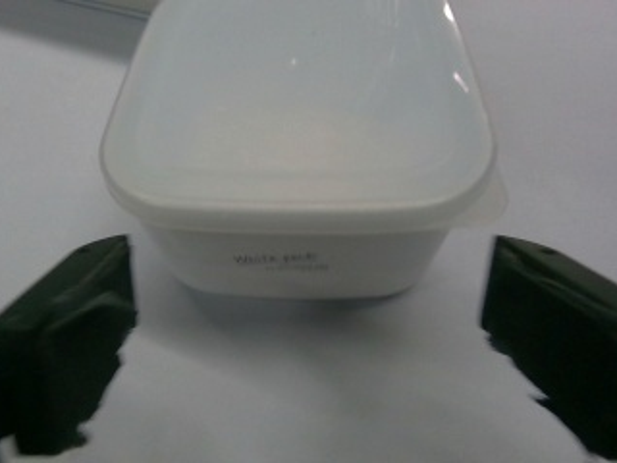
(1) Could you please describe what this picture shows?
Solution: A white plastic tub with a pale, rounded lid sits on a light surface, with the dark fingers of a gripper visible at the left and right edges.
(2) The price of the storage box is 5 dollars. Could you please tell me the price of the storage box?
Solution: The storage box costs 5 dollars.
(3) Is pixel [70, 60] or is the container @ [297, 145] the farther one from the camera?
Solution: pixel [70, 60]
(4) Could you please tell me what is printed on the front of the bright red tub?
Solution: The tub is actually white rather than red, and it has small dark lettering on its front.
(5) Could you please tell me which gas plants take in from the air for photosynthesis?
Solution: Plants take in carbon dioxide for photosynthesis.
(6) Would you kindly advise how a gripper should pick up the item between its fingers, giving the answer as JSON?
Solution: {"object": "lidded tub", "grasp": "hold the body by two opposite sides below the rim", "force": "gentle but firm", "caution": "avoid lifting by the lid, as it may come off"}
